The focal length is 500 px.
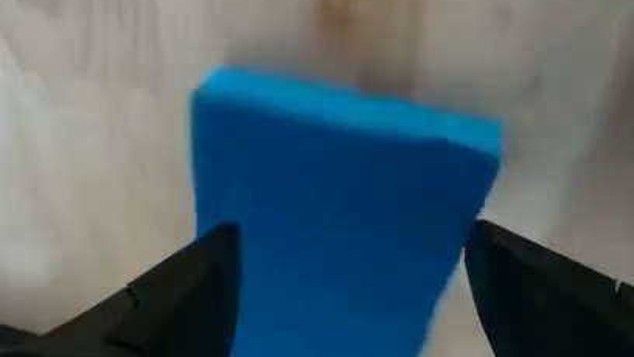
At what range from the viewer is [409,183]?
113 millimetres

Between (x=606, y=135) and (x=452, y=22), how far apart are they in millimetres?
44

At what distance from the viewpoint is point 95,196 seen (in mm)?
165

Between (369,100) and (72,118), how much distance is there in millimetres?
91

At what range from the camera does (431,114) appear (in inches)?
4.28

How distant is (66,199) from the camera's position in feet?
0.558

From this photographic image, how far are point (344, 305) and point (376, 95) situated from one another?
0.060 m

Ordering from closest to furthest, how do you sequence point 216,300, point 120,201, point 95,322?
point 95,322, point 216,300, point 120,201

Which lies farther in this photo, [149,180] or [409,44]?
[149,180]

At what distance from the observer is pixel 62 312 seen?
0.218 metres

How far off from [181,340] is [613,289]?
0.203 feet

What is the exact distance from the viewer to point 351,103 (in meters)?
0.109

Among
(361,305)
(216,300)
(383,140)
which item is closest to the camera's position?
(216,300)

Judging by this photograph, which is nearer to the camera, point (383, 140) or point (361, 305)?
point (383, 140)

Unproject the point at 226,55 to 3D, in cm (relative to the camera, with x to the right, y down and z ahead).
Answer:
(-2.2, -3.0, 12.0)

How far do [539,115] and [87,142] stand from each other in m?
0.125

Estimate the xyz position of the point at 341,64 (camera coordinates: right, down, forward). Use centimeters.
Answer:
(0.6, -2.7, 11.6)

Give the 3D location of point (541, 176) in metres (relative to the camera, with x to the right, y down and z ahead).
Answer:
(0.055, -0.001, 0.125)

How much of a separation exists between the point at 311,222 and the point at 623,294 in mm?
69

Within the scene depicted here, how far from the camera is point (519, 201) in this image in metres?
0.131

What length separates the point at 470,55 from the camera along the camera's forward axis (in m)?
0.110

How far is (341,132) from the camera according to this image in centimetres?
10.9

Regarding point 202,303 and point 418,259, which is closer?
point 202,303
